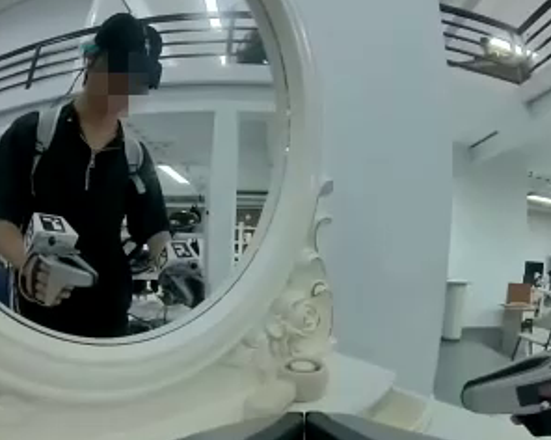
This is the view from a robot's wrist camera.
The point at [401, 263] — depth? Answer: 70.4 cm
What distance separates the point at [298, 297] from the camera? Answer: 41.5 cm
What's the depth to the point at [321, 280]? Answer: 46.0 cm
Looking at this photo, what's the depth of the point at [274, 383]? Answer: 31.1 cm
distance camera the point at [509, 306] Answer: 294.4 cm
Distance of the point at [177, 107] from the lens? Answer: 281.8 cm
Work out how far the point at [274, 383] is from the point at [509, 306]. Answer: 420.4 cm
